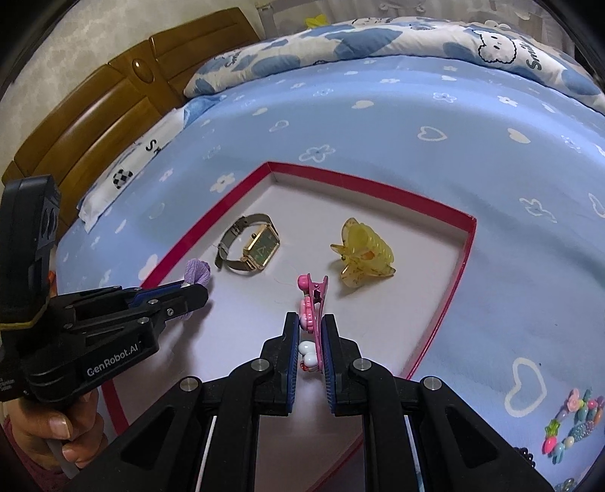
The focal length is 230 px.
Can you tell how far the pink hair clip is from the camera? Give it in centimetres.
approximately 13.0 cm
